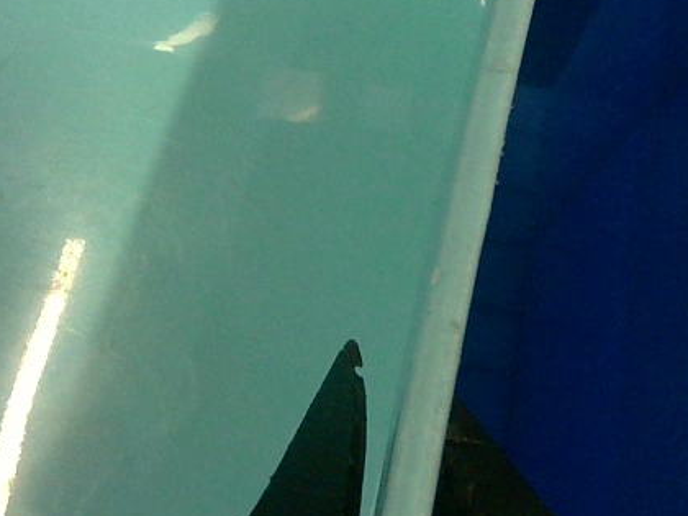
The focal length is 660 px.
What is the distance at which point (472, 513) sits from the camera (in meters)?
0.070

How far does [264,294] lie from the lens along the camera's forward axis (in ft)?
0.549

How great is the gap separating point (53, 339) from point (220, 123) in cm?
7.2

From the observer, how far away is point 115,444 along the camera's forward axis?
16.0cm

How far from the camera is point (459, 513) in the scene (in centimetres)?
7.1

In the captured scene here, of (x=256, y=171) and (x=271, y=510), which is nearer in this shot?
(x=271, y=510)

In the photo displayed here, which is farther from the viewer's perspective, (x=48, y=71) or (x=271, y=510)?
(x=48, y=71)

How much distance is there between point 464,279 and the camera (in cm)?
7.8

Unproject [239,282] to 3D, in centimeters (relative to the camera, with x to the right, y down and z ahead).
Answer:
(-2.7, 0.6, 16.8)

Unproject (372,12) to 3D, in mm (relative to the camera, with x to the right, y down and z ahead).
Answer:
(8, -68, 179)

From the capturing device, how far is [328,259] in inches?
6.63

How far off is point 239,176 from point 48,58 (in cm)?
7.0

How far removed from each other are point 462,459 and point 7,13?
18.8 cm

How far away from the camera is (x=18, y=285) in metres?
0.173

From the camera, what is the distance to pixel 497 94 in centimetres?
7.4

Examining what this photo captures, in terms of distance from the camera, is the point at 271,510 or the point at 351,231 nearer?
the point at 271,510

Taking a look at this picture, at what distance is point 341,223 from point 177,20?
0.077 metres

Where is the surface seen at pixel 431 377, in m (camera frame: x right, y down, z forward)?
(0.010, 0.013, 0.074)

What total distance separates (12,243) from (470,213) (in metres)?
0.144

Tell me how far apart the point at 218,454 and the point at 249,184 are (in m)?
0.068

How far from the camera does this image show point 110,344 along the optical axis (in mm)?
166
